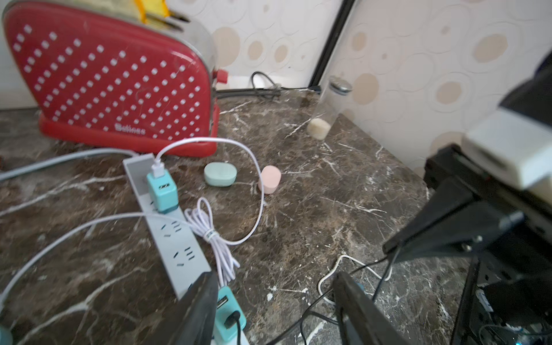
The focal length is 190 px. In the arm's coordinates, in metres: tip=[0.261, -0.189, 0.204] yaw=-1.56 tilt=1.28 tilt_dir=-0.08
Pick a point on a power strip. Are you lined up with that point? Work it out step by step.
Power strip: at (185, 261)
Where the gripper would land if lowered vertically: (236, 327)
Offset right in the picture ~ -0.066 m
Offset up in the picture ~ 0.066 m
Picture right, in the arm's axes = (cos(yaw), sin(yaw)) = (cos(-1.56), sin(-1.56)) = (0.011, -1.000)
Picture up, in the arm's axes = (-sin(yaw), cos(yaw)) = (1.000, 0.011)
Move = offset right * picture right + offset up * picture up = -0.066 * (0.011, -1.000) + 0.066 * (1.000, 0.011) = (0.065, 0.067) m
Goal = tip + move = (0.261, -0.189) + (0.065, 0.067) = (0.326, -0.122) m
Distance to move = sqrt(0.065**2 + 0.067**2) = 0.093 m
Lined up (within 0.02 m)? 0.093 >= 0.02, so no
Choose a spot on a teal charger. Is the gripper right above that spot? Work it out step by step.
Teal charger: at (162, 186)
Where the gripper would land if lowered vertically: (236, 327)
Offset right in the picture ~ -0.115 m
Offset up in the picture ~ 0.133 m
Picture right, in the arm's axes = (cos(yaw), sin(yaw)) = (cos(-1.56), sin(-1.56)) = (0.011, -1.000)
Picture up, in the arm's axes = (-sin(yaw), cos(yaw)) = (1.000, 0.011)
Move = offset right * picture right + offset up * picture up = -0.115 * (0.011, -1.000) + 0.133 * (1.000, 0.011) = (0.132, 0.116) m
Goal = tip + move = (0.261, -0.189) + (0.132, 0.116) = (0.393, -0.073) m
Distance to move = sqrt(0.132**2 + 0.116**2) = 0.176 m
Lined up (within 0.02 m)? 0.176 >= 0.02, so no
